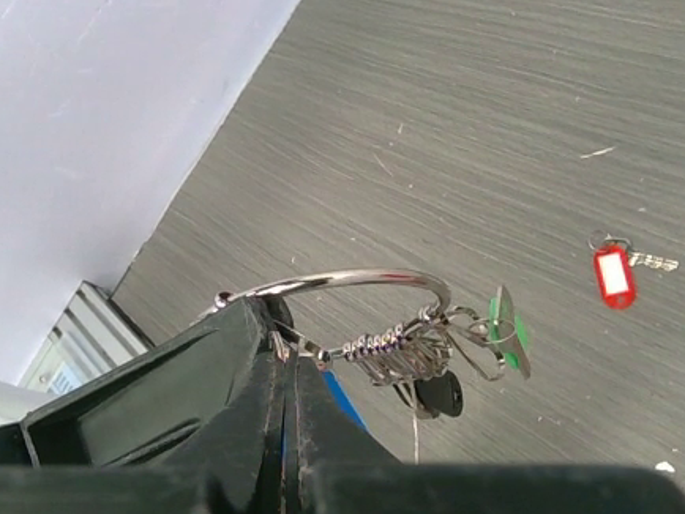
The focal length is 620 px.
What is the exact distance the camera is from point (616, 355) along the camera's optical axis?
447mm

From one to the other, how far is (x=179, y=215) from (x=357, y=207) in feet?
0.836

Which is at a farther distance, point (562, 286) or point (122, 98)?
point (122, 98)

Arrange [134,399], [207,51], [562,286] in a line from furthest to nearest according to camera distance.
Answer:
[207,51]
[562,286]
[134,399]

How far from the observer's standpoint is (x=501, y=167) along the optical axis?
549 millimetres

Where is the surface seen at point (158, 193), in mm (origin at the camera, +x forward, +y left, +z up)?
(814, 245, 85)

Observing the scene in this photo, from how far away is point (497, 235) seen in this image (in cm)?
52.7

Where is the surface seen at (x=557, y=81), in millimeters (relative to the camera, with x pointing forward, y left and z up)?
(552, -183, 149)

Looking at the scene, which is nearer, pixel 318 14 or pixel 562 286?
pixel 562 286

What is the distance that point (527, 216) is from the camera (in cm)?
51.9

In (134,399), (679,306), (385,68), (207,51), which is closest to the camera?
(134,399)

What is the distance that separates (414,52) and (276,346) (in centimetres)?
55.2

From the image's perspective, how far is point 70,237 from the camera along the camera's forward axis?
758 millimetres

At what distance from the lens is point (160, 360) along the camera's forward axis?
0.168 m

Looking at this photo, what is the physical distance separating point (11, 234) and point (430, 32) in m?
0.522

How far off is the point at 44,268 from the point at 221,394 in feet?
2.251

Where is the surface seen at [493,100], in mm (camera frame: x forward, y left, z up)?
(579, -135, 141)

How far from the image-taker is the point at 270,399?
109mm

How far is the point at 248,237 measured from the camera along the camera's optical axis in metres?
0.675

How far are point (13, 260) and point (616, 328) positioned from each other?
652 mm

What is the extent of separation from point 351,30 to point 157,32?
22.7 cm

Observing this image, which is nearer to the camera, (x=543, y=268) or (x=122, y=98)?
(x=543, y=268)

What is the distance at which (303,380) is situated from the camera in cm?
12.1
